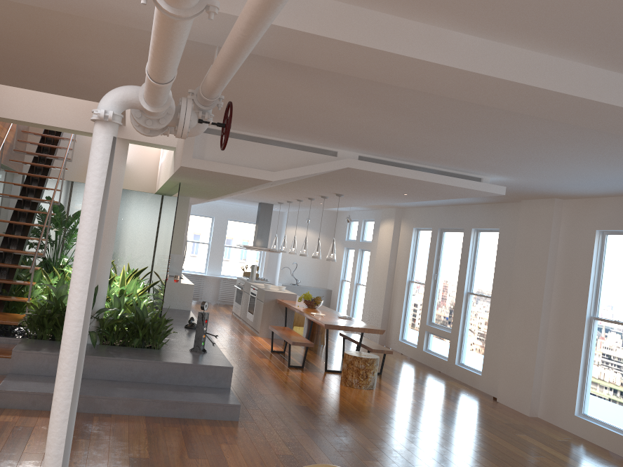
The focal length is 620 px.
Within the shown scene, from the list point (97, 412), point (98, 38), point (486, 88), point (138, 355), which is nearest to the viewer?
point (486, 88)

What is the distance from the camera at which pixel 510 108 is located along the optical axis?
3574 mm

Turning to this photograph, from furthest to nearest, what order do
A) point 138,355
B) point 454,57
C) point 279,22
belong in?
point 138,355
point 454,57
point 279,22

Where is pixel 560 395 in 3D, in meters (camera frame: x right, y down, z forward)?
(2.93, 1.91, 7.38)

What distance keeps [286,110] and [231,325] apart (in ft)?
25.8

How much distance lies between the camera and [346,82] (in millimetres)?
3780

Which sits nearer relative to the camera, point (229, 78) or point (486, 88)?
point (229, 78)

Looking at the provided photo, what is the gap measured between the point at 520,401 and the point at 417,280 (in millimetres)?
3900

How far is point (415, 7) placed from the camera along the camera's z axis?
275 centimetres

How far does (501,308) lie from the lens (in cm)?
874

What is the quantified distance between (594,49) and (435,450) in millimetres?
3987

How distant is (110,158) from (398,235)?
9814 mm

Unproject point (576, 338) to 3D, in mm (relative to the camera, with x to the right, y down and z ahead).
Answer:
(3067, 1214, 7263)

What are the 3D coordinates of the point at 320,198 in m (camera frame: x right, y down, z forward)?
(0.14, -0.58, 10.22)

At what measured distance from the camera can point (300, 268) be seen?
15.8m

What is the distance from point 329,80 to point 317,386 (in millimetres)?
4865

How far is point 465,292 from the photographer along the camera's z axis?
9.72 m

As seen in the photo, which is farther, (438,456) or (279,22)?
(438,456)

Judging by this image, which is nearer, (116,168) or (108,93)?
(108,93)

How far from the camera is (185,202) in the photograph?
10.5 meters

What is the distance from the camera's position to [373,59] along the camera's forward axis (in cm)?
301

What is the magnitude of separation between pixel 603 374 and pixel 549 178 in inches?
91.6

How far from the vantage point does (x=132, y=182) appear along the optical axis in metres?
10.8
